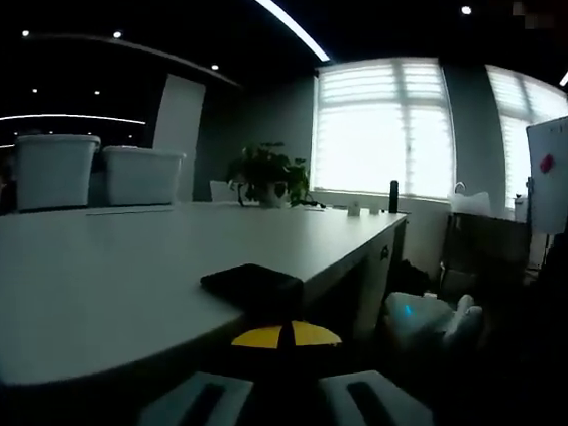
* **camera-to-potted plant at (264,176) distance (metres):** 1.0
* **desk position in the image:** (108,276)
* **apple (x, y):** No apple visible.
